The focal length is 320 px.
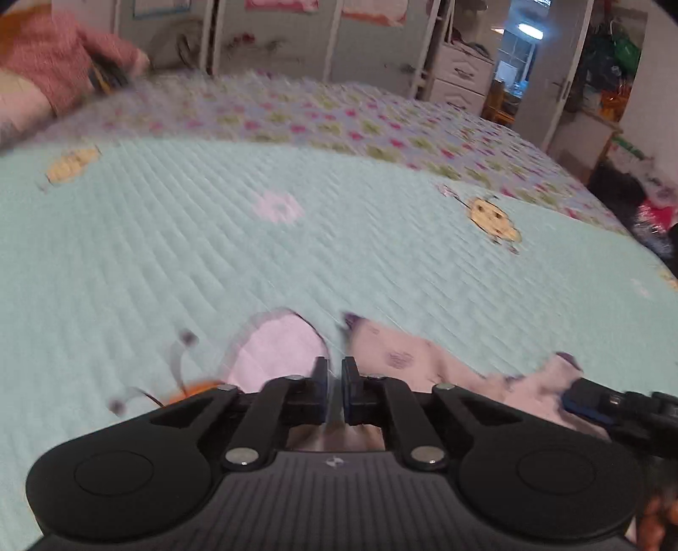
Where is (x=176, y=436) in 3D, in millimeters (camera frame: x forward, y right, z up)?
(62, -37, -36)

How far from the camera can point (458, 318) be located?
0.726 feet

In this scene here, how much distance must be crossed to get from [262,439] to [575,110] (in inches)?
107.94

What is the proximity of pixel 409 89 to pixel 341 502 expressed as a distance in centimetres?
205.8

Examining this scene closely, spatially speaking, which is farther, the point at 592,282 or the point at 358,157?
the point at 358,157

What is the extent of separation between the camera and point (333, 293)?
21.8cm

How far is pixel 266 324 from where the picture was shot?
18.8cm

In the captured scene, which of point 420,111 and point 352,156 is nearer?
point 352,156

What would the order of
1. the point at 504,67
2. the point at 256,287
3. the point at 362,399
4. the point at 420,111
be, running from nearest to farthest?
the point at 362,399 < the point at 256,287 < the point at 420,111 < the point at 504,67

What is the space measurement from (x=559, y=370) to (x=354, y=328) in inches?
6.39

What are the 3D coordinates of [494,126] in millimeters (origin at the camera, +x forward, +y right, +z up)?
(917, 579, 574)

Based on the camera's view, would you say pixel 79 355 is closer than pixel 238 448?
No

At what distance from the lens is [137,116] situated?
477 millimetres

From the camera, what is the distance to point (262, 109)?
0.536 m

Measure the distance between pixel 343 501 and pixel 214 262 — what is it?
20.0 centimetres

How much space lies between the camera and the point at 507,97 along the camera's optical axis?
2.999m

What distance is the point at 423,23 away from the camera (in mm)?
1302

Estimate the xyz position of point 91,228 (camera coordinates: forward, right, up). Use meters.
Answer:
(0.221, -0.220, 0.053)

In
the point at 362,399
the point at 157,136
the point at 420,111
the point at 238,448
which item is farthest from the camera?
the point at 420,111

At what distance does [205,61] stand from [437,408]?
81.66 inches

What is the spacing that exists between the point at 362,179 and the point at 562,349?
0.927ft

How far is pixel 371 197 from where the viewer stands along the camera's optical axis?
1.086ft

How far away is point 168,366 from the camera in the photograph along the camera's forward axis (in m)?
0.154
